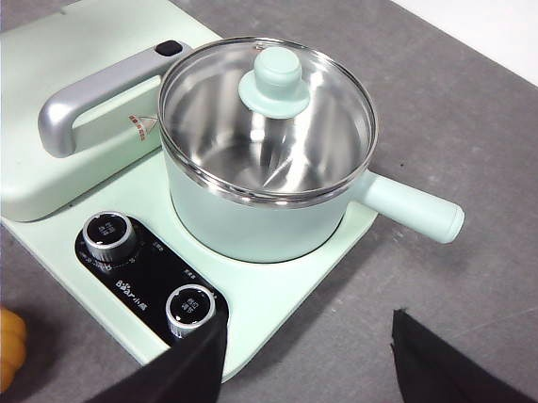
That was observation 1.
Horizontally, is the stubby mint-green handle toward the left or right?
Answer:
right
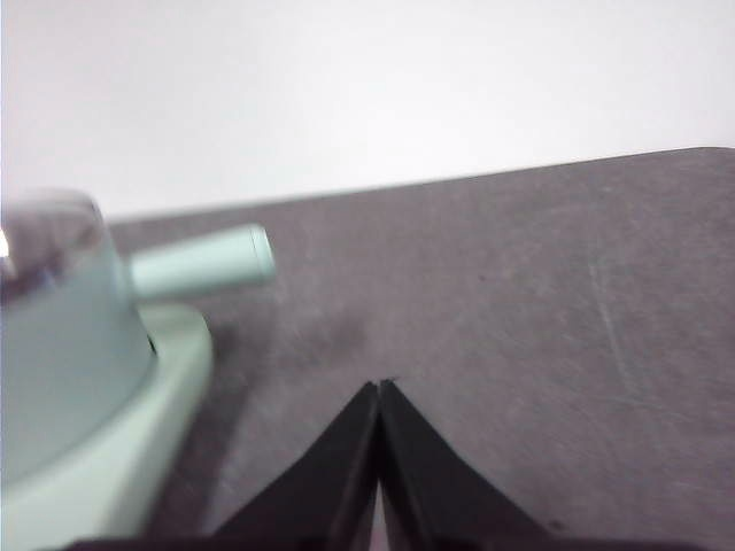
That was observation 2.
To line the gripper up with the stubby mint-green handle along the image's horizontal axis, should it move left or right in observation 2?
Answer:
left
